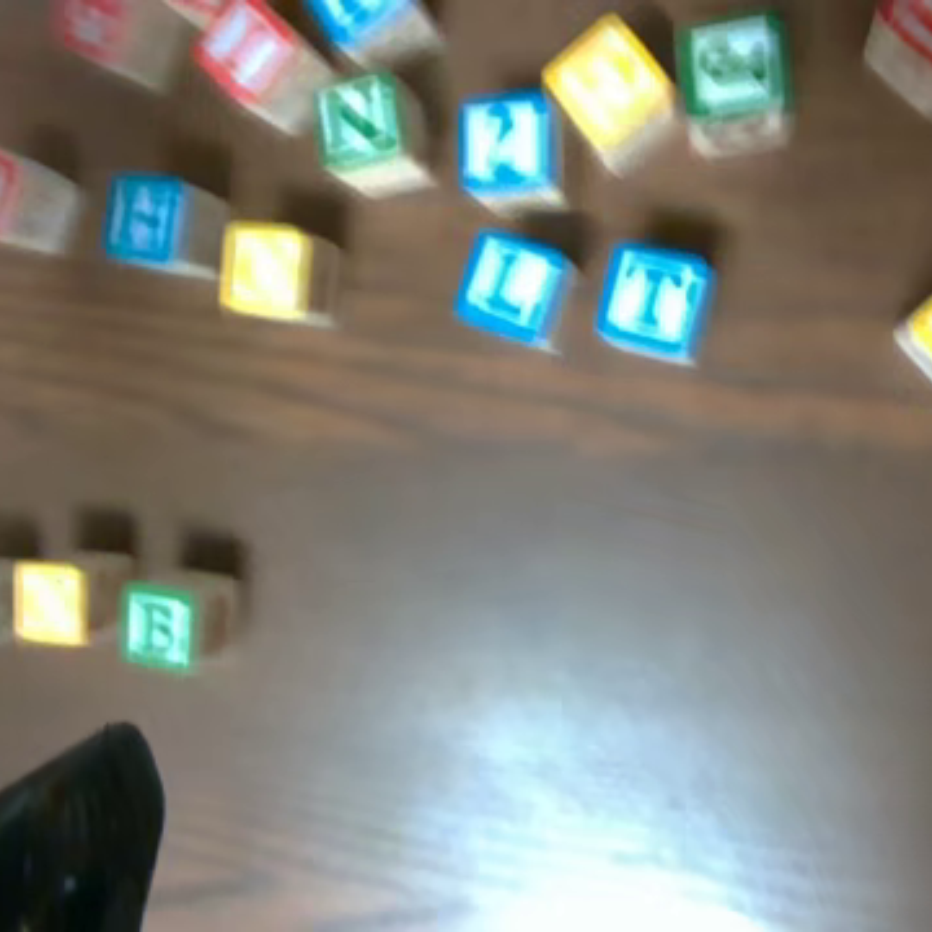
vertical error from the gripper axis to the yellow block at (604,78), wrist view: 7.2 cm up.
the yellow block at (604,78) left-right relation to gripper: Right.
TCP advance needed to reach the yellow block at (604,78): 21.7 cm.
